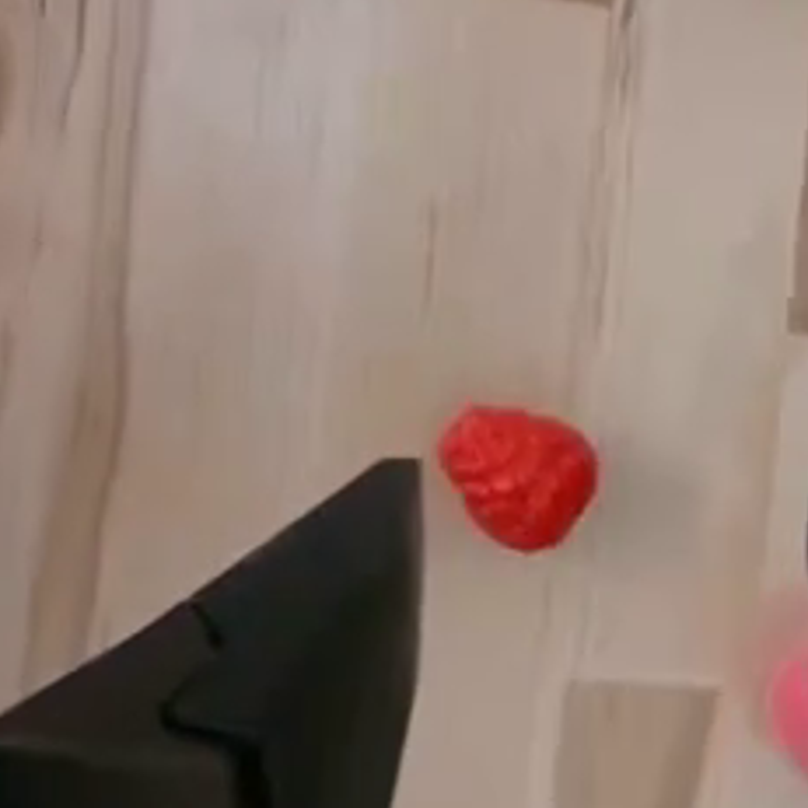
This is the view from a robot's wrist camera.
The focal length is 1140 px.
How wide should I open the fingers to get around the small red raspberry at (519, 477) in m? 0.025m
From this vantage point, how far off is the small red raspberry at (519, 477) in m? 0.191m
